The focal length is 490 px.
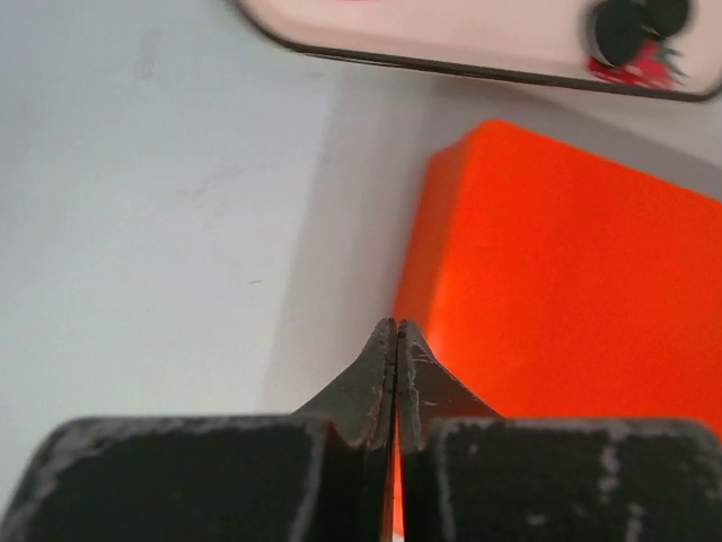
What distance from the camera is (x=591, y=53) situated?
30.6 cm

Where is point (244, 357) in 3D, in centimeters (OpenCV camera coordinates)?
(-6.1, 4.5, 26.1)

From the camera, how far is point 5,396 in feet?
0.777

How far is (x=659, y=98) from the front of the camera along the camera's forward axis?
31.8cm

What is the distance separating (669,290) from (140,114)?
285mm

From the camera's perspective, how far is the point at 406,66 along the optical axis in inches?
10.92

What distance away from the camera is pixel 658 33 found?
31.2cm

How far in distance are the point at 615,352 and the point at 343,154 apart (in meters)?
0.179

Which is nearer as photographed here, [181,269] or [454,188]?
[454,188]

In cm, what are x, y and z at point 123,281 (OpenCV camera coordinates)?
(-11.5, 0.5, 24.7)

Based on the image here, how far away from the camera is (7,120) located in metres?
0.234

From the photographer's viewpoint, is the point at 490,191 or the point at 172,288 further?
the point at 172,288

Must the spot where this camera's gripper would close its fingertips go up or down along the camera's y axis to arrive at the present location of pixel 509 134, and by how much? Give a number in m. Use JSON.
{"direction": "up", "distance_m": 0.082}

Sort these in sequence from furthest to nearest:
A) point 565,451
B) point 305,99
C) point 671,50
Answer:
point 671,50
point 305,99
point 565,451

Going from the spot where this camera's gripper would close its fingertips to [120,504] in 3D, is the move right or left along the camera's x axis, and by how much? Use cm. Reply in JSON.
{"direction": "left", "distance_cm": 2.7}

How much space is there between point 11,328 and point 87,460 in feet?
0.816

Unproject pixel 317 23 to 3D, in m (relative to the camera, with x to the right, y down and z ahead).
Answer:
(-0.023, -0.134, 0.265)

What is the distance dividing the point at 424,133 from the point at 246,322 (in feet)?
0.481

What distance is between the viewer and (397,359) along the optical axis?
10.8 centimetres

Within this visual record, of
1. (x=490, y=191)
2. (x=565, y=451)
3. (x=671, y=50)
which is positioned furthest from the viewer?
(x=671, y=50)

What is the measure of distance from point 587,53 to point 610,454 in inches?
13.53

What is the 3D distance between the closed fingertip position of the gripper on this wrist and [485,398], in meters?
0.096

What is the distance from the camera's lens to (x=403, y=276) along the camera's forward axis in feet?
0.893

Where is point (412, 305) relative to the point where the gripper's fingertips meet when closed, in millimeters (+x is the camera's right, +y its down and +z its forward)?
(15, -1, 94)

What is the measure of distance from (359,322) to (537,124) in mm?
169

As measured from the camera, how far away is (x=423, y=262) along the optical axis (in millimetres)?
245
